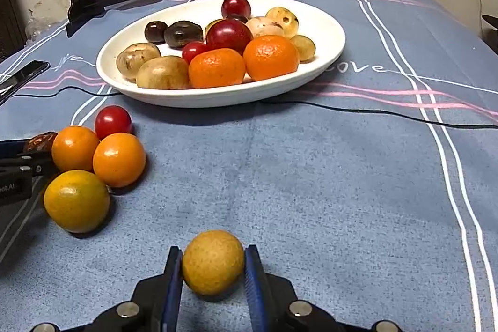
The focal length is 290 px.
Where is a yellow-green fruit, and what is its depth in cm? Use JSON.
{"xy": [212, 257], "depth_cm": 10.4}
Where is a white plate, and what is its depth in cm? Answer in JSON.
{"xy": [329, 38], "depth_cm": 24.5}
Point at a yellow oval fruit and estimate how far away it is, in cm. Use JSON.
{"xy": [77, 200], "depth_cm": 14.9}
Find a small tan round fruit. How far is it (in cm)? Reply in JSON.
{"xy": [282, 17], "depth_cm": 26.2}
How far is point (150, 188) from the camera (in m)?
0.182
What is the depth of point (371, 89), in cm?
20.9
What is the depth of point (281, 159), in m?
0.179
